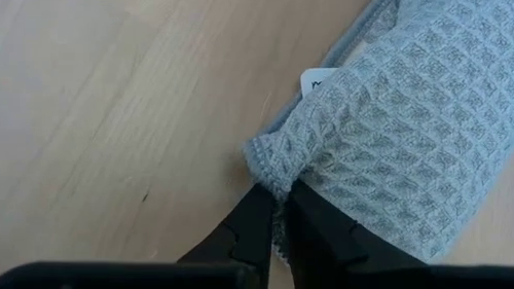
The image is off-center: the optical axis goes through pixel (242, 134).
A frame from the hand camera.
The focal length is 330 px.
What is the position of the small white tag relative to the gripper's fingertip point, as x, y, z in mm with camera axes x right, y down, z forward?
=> (14, -41, 11)
